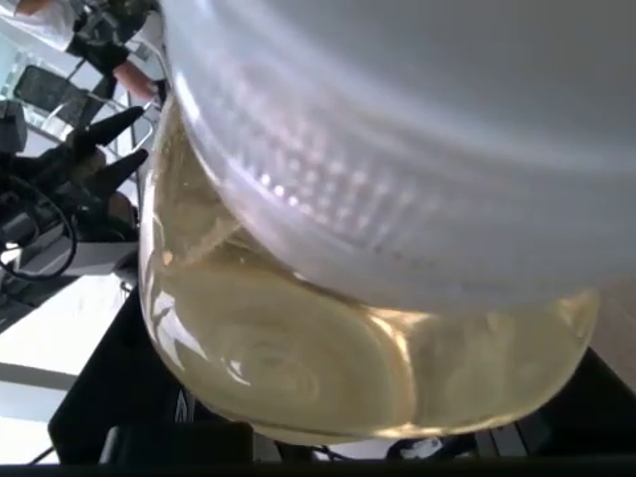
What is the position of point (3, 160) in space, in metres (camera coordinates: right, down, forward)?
(-0.320, -0.079, 0.408)

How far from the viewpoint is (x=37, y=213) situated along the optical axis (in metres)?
0.407

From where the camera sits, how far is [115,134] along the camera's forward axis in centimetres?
52.5

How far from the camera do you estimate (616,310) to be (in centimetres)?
35.9

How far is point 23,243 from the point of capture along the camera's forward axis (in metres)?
0.405

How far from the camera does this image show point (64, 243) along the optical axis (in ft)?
1.366

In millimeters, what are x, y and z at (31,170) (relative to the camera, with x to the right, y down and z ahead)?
(-301, -72, 424)

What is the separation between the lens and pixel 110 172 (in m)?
0.489

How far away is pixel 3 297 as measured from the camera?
39.9cm

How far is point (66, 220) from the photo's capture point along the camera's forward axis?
1.368 ft

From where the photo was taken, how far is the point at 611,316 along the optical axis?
35.9cm
